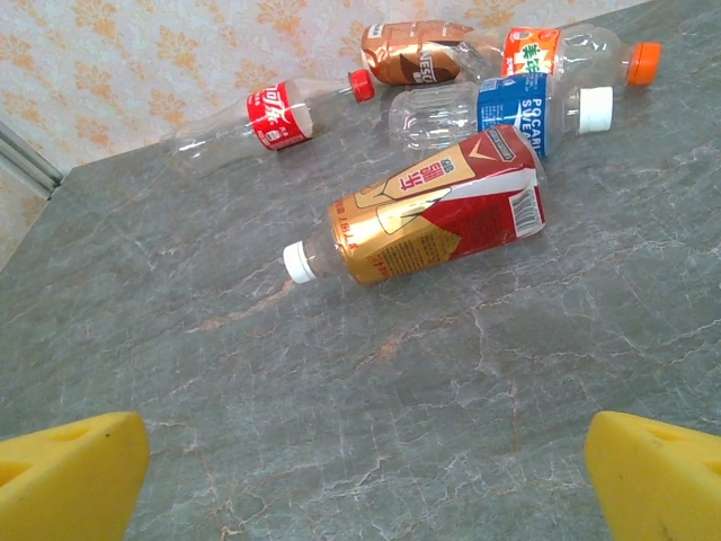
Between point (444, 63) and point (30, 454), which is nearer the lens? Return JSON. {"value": "point (30, 454)"}
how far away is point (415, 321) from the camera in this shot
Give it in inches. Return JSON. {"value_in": 12.0}
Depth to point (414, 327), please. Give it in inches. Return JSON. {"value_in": 11.9}
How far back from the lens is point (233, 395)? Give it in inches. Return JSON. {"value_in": 12.8}
